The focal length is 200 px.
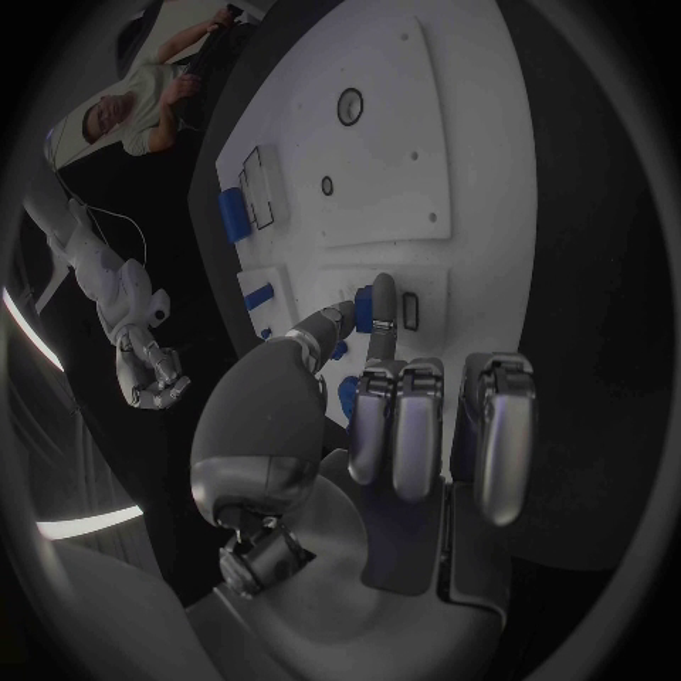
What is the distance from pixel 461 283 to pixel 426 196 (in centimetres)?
4.8

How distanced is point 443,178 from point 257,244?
0.24 meters

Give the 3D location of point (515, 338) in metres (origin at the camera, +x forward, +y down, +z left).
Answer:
(0.095, -0.002, -0.111)

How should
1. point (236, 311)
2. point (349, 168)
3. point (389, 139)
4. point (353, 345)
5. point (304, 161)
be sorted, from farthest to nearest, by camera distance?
point (236, 311), point (353, 345), point (304, 161), point (349, 168), point (389, 139)

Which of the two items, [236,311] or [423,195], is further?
[236,311]

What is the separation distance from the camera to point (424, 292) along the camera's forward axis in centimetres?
12.0

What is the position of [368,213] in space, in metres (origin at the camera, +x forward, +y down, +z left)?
(0.122, -0.071, -0.017)

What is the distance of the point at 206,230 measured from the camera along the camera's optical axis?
1.306 ft

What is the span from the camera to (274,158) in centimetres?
15.5

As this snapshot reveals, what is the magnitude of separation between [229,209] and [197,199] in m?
0.32

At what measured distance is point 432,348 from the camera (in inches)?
5.26

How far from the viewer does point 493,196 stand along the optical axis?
0.07 metres

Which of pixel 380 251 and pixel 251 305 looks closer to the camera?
pixel 380 251

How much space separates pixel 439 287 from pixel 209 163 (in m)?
0.45

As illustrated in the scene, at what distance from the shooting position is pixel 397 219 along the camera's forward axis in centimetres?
11.1

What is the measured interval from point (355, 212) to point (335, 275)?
51 millimetres

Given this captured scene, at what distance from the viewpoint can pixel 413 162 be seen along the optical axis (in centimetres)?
8.8

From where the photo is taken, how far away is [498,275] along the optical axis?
0.295 feet

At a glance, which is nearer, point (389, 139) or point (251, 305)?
point (389, 139)

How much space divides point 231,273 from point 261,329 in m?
0.15

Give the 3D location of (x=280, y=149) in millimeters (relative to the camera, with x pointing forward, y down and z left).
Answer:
(151, -154, 64)

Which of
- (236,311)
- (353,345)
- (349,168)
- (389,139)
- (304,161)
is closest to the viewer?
(389,139)

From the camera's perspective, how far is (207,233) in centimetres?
39.6
